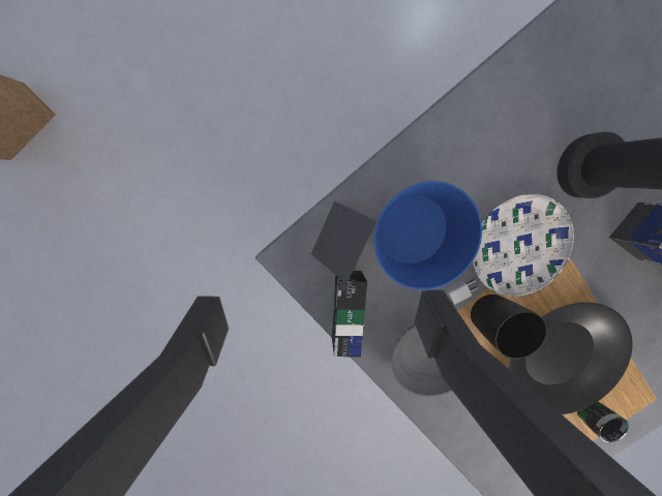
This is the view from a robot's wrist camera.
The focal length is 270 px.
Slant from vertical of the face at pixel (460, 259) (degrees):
15
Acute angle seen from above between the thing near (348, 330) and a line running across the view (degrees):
87
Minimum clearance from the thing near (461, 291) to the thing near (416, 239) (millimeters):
53
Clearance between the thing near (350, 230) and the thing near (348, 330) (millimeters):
6
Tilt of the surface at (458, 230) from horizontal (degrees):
74
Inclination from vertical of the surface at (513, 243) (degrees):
90
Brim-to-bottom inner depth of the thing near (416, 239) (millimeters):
58
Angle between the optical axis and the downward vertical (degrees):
14
